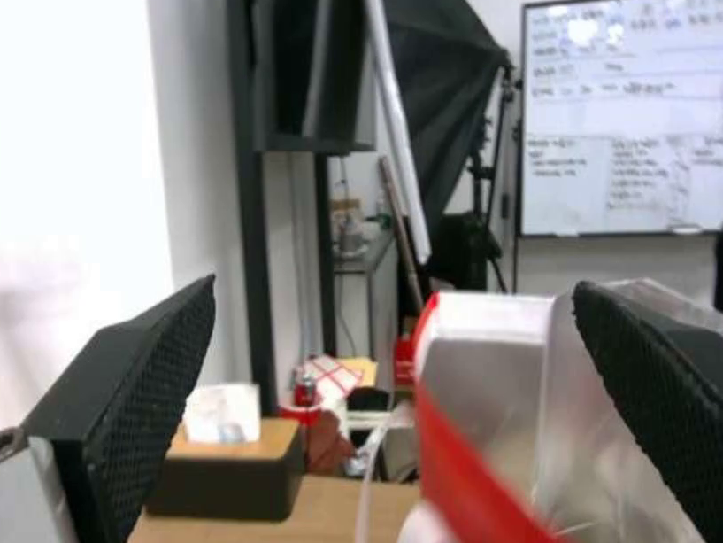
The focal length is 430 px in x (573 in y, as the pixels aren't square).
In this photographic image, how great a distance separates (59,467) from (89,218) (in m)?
0.76

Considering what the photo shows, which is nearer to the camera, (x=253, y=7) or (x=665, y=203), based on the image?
(x=253, y=7)

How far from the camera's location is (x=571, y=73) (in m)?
2.13

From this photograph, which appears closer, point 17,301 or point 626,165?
point 17,301

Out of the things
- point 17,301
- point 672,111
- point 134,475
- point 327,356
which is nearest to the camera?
point 134,475

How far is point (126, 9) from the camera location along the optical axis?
2.100 ft

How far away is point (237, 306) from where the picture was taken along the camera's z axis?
2.918ft

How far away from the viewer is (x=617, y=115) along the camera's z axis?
2.12 metres

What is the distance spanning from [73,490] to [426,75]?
1131 mm

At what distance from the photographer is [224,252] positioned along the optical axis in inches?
33.23

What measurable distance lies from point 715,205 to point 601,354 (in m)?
2.62

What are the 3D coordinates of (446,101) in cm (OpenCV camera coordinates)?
(22.4, -33.5, 113.6)

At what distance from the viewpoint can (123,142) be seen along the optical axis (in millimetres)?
675

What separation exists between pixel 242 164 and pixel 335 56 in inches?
12.98

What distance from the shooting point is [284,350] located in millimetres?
1097

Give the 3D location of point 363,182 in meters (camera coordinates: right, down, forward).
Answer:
(0.013, -0.407, 2.666)

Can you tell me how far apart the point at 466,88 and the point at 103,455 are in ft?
3.94

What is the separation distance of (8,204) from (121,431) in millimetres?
885

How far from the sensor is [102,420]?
7.1cm

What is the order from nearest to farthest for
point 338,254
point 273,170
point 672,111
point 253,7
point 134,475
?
point 134,475, point 253,7, point 273,170, point 338,254, point 672,111

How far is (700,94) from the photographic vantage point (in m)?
2.04

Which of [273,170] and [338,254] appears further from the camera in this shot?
[338,254]

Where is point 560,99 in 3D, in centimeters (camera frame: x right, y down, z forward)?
(99.8, -64.4, 215.9)
